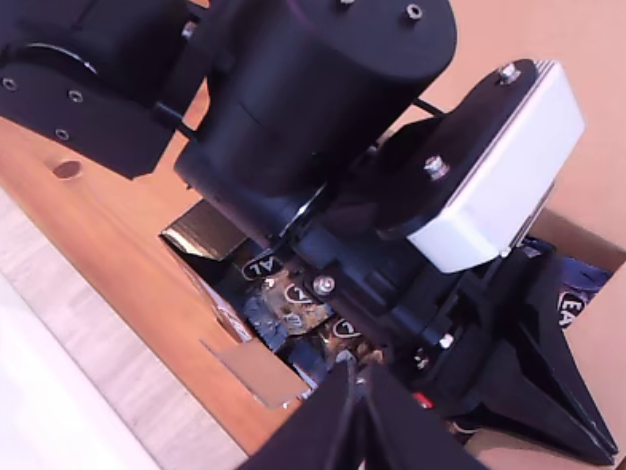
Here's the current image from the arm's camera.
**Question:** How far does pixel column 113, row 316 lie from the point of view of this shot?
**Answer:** 21.1 inches

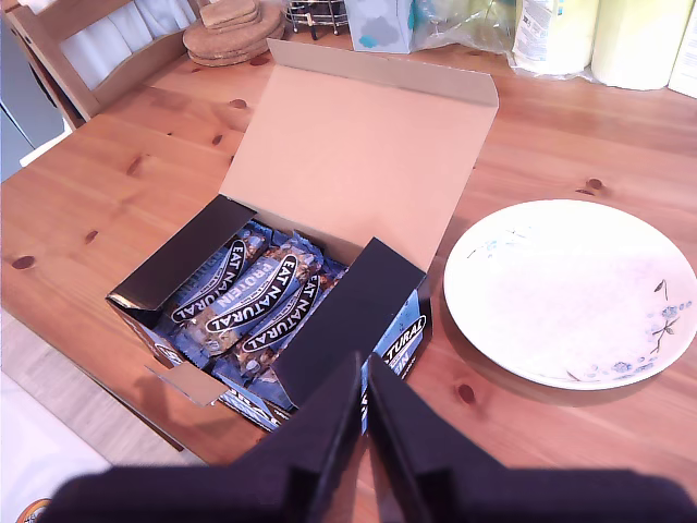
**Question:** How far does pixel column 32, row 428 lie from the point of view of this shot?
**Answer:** 17.1 inches

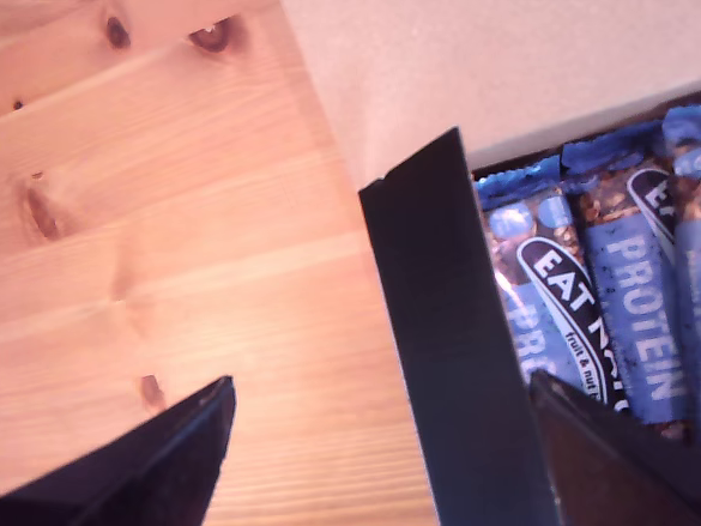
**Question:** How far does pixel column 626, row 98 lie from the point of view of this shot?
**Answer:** 6.1 inches

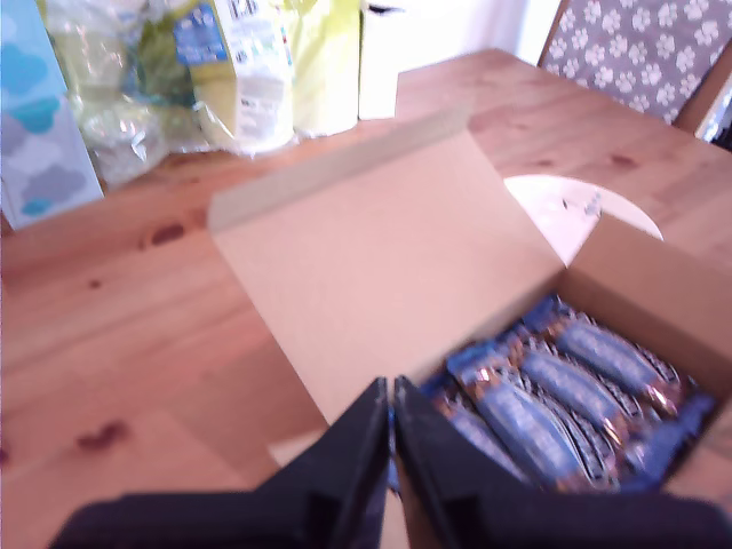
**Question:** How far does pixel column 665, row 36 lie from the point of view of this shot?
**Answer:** 31.3 inches

